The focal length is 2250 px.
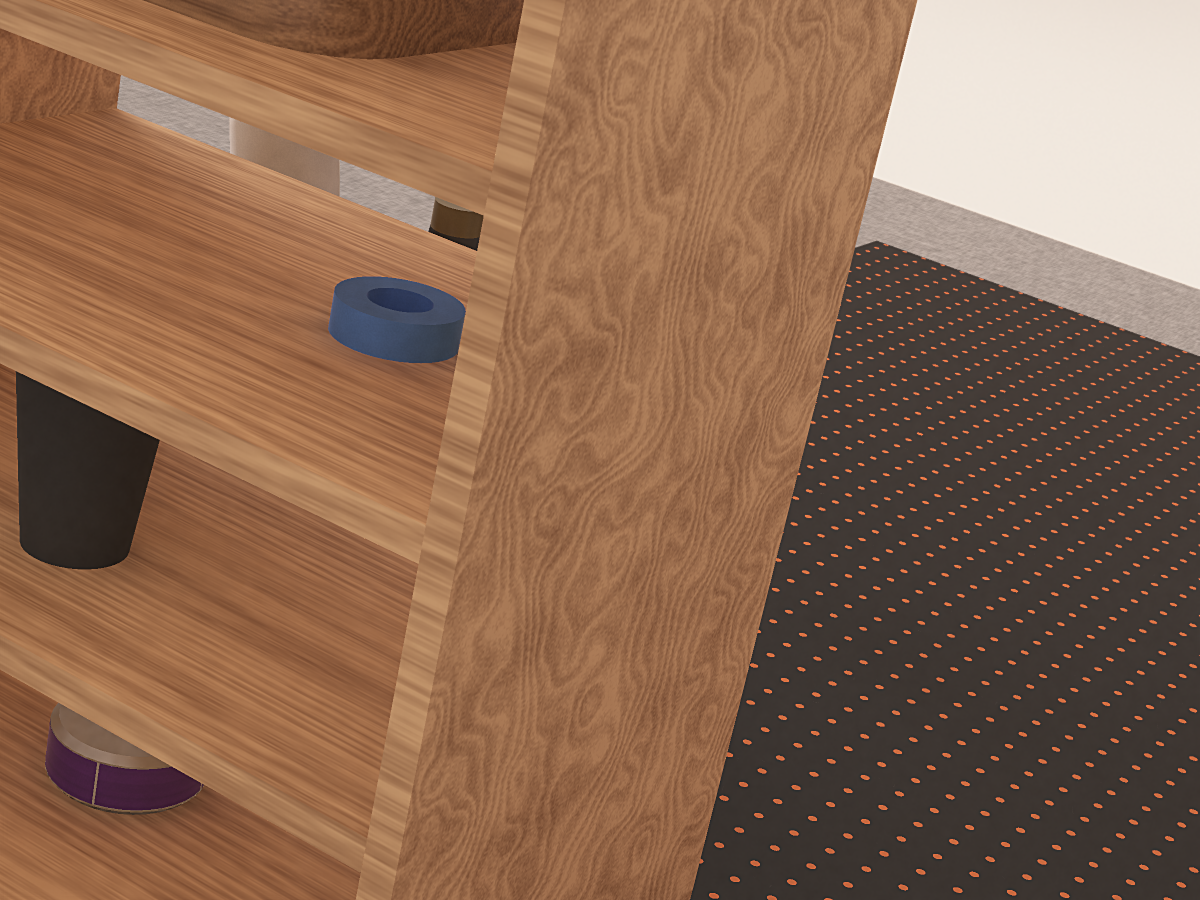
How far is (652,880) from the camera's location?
1174 mm

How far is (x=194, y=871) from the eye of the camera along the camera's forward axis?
113.4 cm

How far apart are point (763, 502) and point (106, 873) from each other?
37.4cm

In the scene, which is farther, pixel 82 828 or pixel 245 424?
pixel 82 828

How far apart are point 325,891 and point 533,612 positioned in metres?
0.28

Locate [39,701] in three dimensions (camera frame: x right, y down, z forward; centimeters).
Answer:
(-31.2, 14.0, 125.5)

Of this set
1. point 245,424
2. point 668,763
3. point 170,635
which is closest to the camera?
point 245,424

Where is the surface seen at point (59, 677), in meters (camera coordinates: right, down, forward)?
(-0.242, 0.102, 1.008)

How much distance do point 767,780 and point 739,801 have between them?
36 mm

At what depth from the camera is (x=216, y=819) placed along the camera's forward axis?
1181mm

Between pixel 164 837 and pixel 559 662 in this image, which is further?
pixel 164 837

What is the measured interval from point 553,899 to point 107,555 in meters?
0.27

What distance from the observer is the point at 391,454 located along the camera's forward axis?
3.063 ft

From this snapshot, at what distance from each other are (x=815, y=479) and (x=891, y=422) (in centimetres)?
19.1

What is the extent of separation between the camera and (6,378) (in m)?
1.29

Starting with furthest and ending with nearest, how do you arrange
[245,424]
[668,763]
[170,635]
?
[668,763] > [170,635] > [245,424]

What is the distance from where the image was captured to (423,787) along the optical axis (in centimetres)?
91.7

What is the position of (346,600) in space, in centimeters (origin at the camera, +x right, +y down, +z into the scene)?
(-12.6, 7.5, 112.3)

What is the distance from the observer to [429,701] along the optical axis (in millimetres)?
894

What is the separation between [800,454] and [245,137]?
46.5 centimetres

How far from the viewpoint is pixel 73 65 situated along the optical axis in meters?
1.29

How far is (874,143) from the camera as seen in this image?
1066 mm

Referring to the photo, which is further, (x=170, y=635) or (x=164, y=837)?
(x=164, y=837)
